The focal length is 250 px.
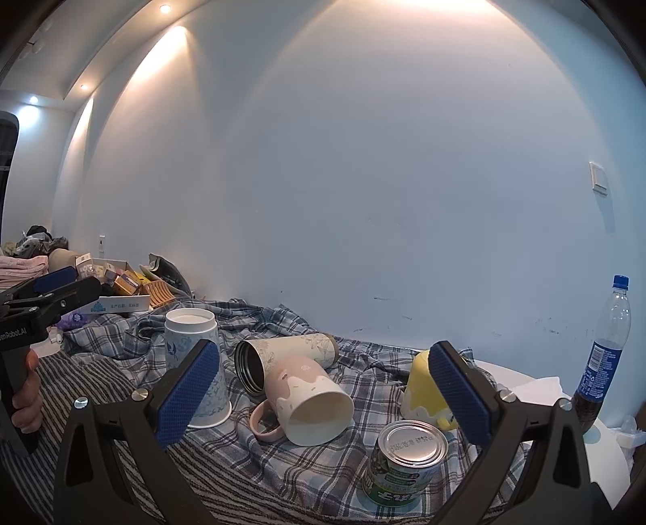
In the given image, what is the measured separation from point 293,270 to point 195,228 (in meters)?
0.372

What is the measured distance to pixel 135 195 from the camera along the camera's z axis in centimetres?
82.6

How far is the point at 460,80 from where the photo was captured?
1.487 feet

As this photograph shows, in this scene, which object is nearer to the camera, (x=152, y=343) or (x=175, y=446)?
(x=175, y=446)

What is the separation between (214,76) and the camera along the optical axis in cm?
67.9

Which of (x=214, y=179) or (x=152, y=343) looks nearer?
(x=152, y=343)

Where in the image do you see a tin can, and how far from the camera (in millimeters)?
[404,460], 143 millimeters

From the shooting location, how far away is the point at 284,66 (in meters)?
0.593

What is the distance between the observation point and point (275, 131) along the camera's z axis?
0.618 m

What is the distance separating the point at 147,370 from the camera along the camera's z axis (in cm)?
30.0

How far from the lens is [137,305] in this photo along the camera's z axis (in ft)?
1.437

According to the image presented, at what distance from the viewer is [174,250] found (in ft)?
2.484

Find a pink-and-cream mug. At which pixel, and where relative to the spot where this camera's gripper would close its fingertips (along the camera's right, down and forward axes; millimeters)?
(309, 400), offset (-14, 93, 92)

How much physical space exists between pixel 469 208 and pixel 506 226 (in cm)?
10.9

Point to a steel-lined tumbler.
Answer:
[283,355]

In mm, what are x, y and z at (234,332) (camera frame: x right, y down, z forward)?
(-202, 145, 533)

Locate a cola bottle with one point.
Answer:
(602,355)

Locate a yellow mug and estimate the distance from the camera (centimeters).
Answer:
(422, 388), 27.2 centimeters

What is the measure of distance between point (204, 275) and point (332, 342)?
1.652ft

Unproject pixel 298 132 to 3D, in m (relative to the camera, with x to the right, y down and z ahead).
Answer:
(-0.066, -0.373, 0.599)

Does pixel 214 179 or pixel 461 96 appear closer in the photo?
pixel 461 96

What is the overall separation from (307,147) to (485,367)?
2.268ft
